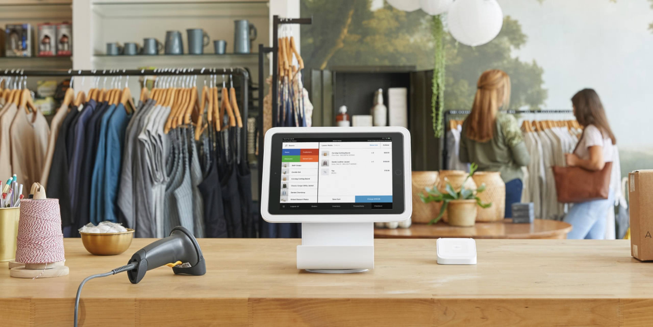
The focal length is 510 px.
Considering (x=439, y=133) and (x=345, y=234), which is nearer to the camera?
(x=345, y=234)

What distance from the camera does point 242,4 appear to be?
411 cm

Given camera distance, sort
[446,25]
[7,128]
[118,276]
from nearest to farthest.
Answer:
[118,276] → [7,128] → [446,25]

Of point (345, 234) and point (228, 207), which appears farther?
point (228, 207)

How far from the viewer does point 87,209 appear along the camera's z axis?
2637mm

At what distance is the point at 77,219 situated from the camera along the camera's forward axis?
2.64 m

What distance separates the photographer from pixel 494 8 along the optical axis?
10.3ft

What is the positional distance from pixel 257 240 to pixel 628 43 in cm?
451

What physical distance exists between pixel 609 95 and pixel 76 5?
181 inches

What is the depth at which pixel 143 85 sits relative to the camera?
13.1ft

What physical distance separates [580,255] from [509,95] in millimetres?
2644

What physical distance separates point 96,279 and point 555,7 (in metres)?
4.75

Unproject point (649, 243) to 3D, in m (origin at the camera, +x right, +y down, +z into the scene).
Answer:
(0.76, 0.19, 1.21)

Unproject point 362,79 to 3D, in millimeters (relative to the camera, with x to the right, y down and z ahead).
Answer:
(313, -735, 4523)

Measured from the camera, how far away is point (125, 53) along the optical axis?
3.97m

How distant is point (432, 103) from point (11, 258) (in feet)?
11.0

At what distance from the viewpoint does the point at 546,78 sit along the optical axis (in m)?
4.70

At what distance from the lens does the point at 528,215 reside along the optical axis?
2.85m

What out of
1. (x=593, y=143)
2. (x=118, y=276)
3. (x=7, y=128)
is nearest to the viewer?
(x=118, y=276)

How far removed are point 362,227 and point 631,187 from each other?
69 cm

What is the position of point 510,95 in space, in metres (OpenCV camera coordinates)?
(1.65, -0.61, 4.64)

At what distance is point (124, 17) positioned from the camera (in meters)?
4.20
